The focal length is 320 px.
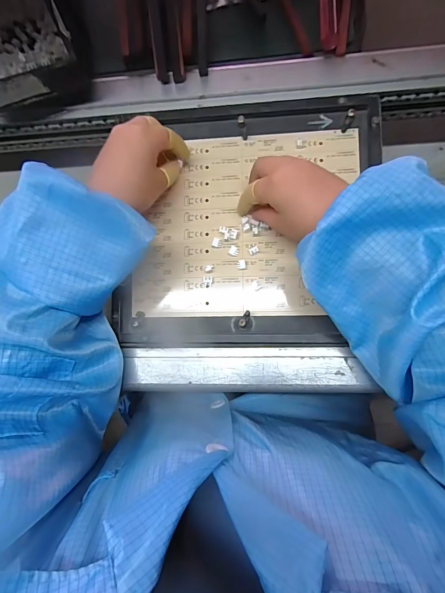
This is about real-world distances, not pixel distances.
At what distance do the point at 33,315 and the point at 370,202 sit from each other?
0.929 feet

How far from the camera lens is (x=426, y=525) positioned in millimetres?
214

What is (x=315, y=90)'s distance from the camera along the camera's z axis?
0.38 metres

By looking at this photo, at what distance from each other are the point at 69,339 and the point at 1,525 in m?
0.16

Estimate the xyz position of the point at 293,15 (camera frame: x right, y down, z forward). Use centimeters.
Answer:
(8.0, -31.6, 39.5)

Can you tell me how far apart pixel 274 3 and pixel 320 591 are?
0.55m

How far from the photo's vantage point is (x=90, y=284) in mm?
284

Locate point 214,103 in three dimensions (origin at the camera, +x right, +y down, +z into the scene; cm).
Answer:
(-1.0, -22.0, 39.0)

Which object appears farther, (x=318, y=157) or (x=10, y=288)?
(x=318, y=157)

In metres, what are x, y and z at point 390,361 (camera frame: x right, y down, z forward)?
(0.152, 0.061, 0.289)

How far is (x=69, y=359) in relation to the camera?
0.965ft

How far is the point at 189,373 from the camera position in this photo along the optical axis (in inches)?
13.63

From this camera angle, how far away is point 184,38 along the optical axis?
1.280ft

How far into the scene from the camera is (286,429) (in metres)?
0.33

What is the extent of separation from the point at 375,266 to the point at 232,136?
23.1 centimetres

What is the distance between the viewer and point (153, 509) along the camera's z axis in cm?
19.2

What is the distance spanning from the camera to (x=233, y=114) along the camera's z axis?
1.259 ft

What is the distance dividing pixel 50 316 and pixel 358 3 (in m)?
0.47

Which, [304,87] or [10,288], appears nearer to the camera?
[10,288]

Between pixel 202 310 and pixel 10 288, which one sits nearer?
pixel 10 288

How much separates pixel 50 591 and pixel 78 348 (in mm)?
182
